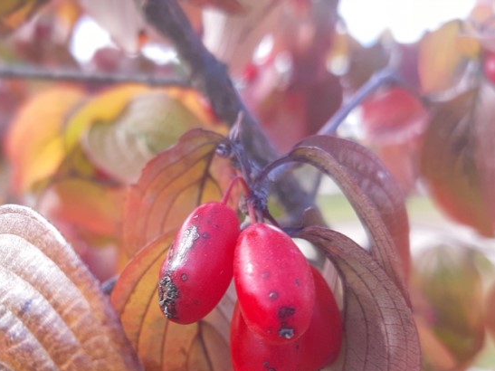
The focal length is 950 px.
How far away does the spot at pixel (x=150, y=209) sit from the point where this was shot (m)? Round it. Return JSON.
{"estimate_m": 0.14}

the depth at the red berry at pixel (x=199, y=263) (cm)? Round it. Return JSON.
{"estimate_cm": 11}

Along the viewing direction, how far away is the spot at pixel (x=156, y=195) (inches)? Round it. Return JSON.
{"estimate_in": 5}

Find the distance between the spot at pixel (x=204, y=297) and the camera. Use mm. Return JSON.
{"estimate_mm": 108}

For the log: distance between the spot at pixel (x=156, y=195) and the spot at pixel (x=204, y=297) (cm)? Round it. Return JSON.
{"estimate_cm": 3}

